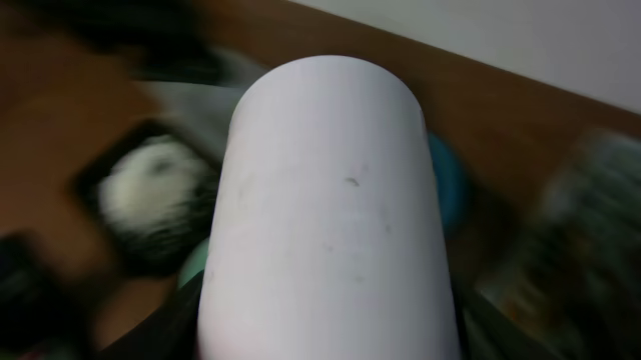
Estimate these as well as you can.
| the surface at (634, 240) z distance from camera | 14 inches. |
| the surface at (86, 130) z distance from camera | 26 inches. |
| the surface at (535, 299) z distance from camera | 14 inches. |
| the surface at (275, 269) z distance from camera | 3 inches. |
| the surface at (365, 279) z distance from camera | 3 inches. |
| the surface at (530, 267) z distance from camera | 15 inches. |
